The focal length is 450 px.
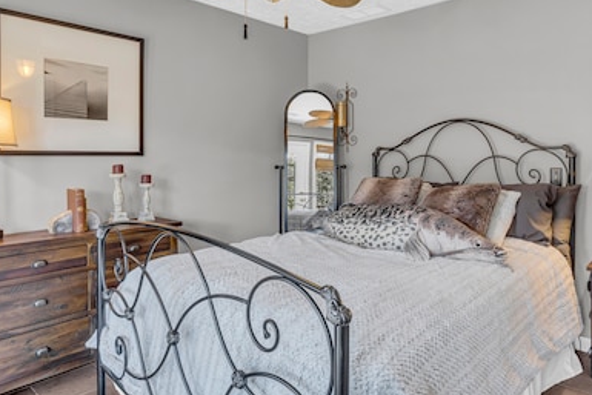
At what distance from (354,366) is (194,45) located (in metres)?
3.07

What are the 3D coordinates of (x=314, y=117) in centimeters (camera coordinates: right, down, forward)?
(19, -75, 415)

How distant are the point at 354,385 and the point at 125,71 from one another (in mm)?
2832

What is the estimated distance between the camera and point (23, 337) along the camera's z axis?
2654mm

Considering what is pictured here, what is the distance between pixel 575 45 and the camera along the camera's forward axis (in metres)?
2.68

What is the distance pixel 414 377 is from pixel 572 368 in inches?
71.1

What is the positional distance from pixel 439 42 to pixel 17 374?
11.3 feet

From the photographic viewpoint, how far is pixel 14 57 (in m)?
2.85

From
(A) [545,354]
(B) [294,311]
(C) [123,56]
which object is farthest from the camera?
(C) [123,56]

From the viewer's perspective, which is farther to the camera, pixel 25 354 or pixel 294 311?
pixel 25 354

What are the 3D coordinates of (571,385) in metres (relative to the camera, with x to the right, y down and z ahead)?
(1.56, 1.06, 2.44)

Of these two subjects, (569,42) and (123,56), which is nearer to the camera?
(569,42)

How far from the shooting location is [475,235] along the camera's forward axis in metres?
2.32

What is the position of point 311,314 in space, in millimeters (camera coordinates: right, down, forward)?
(58, 368, 1466)

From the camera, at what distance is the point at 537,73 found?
2.87 metres

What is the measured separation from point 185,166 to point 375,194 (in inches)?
59.8

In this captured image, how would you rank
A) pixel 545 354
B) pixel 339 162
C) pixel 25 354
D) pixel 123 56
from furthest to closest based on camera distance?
pixel 339 162 → pixel 123 56 → pixel 25 354 → pixel 545 354

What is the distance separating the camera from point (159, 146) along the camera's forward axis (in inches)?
139

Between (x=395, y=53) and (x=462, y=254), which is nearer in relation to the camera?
(x=462, y=254)

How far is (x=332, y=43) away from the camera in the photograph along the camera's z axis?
421 cm

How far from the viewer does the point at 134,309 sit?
6.98ft

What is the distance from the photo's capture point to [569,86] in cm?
273

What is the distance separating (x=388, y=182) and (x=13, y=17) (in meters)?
2.57
